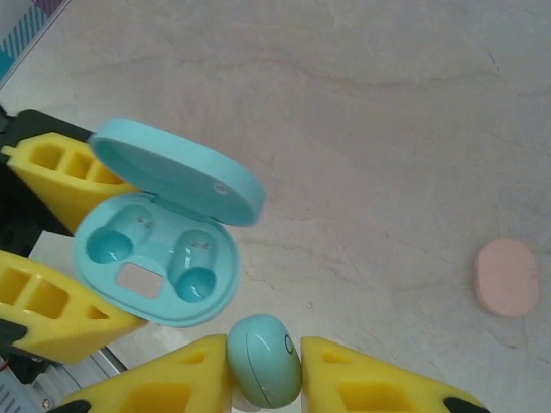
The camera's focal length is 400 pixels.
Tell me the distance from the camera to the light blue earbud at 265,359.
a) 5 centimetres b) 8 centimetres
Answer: b
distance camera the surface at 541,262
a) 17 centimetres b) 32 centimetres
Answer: b
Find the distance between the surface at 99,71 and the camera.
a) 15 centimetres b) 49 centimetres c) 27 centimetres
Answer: b
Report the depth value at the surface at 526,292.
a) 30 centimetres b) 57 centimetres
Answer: a
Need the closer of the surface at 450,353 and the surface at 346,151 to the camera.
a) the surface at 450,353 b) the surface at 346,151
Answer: a
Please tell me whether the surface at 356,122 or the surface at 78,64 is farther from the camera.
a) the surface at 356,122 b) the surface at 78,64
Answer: b
